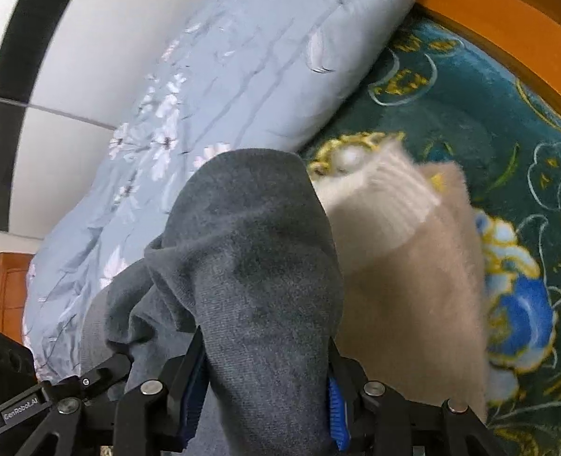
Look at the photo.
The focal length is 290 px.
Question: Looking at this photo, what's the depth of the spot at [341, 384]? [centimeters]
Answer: 8

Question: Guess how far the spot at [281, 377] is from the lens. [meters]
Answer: 0.09

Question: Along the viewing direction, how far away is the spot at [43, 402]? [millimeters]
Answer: 160

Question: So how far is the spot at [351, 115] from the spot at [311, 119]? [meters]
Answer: 0.06

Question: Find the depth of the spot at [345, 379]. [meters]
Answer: 0.08

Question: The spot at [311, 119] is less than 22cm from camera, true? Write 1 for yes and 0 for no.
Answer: 0

